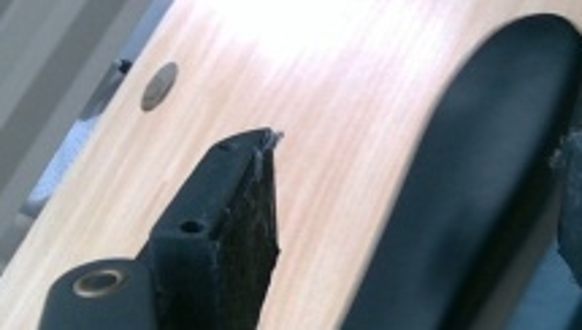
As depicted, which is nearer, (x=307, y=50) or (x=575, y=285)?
(x=575, y=285)

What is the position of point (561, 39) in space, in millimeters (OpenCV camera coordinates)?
(51, -24, 105)

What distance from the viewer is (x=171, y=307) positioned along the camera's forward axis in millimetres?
77

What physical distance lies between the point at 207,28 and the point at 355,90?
225 mm

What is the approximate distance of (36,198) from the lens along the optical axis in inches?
79.33

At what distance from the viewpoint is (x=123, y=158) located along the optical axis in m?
0.506

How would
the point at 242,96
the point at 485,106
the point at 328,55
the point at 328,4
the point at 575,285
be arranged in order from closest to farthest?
the point at 485,106
the point at 575,285
the point at 328,55
the point at 328,4
the point at 242,96

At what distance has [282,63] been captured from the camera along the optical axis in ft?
1.295

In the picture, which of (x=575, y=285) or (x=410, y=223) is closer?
(x=410, y=223)

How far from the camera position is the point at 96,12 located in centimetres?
149.3

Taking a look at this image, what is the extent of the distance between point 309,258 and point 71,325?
0.235 meters

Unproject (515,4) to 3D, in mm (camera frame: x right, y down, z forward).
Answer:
(108, -77, 269)

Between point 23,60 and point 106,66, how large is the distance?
19.5 centimetres

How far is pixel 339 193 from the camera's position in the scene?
0.301 metres

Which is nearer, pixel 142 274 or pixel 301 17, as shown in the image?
pixel 142 274

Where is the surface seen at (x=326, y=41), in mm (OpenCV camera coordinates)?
(23, -78, 370)

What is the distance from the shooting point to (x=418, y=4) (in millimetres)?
322

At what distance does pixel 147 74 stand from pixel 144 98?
0.037 m

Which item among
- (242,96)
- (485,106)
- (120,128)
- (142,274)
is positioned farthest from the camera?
(120,128)

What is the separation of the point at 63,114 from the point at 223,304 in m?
1.555

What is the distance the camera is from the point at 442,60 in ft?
0.947

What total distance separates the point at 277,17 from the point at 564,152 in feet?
1.158

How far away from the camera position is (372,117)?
1.010 feet
